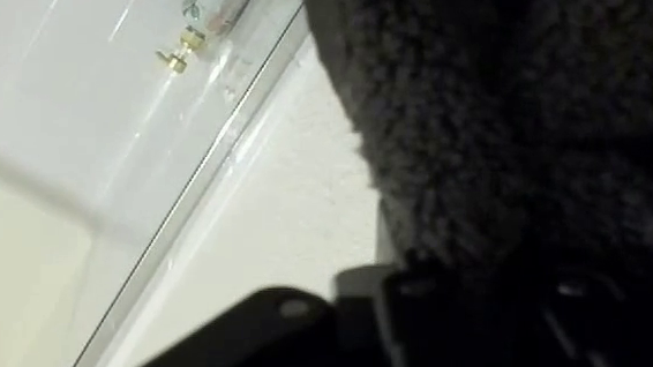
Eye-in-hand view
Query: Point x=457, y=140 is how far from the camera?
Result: 139 mm
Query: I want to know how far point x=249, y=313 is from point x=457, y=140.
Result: 46 mm
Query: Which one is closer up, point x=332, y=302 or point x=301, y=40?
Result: point x=332, y=302
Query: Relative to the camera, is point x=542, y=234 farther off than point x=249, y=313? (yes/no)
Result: yes
